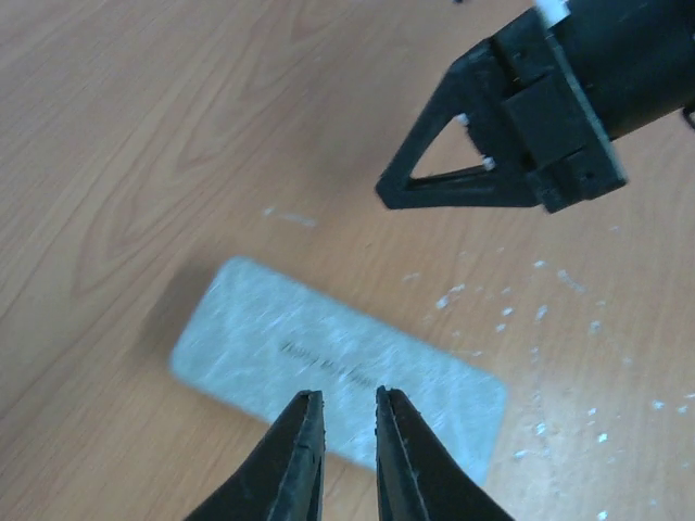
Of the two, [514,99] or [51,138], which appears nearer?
[514,99]

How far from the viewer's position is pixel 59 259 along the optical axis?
9.33 inches

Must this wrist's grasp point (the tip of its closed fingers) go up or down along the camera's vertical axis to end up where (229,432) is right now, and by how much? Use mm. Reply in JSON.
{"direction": "down", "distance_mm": 54}

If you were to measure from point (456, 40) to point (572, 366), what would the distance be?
0.913ft

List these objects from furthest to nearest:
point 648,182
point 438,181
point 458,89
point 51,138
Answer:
point 648,182, point 51,138, point 438,181, point 458,89

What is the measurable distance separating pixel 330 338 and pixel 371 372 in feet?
0.086

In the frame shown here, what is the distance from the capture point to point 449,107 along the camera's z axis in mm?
174

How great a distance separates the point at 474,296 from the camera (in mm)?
275

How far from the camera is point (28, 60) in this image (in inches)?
11.07

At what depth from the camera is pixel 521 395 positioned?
0.255 metres

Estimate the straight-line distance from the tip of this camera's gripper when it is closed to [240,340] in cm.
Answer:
11.8

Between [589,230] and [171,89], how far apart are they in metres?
0.317

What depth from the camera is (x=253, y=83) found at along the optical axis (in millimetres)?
307

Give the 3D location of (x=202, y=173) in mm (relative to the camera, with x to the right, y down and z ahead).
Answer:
(-91, -57, 273)

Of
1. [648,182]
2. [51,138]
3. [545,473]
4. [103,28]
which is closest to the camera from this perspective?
[545,473]

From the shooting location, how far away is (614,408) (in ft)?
0.861

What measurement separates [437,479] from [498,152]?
0.471 feet

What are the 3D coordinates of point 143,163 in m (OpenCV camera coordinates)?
(-0.127, -0.063, 0.269)

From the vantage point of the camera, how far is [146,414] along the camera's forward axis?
21.6 centimetres

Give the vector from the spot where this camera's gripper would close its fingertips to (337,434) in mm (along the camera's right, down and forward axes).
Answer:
(-4, 45, 99)

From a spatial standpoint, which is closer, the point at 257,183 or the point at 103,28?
the point at 257,183

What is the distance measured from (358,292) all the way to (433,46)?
23.1cm

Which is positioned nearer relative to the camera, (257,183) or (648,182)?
(257,183)

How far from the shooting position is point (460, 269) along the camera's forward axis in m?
0.281

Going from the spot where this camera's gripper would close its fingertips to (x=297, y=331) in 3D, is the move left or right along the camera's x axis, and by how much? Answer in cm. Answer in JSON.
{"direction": "left", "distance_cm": 2.4}

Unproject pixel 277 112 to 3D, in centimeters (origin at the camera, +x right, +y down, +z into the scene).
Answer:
(-4.7, -10.6, 30.2)

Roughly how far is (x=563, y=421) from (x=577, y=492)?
3.8cm
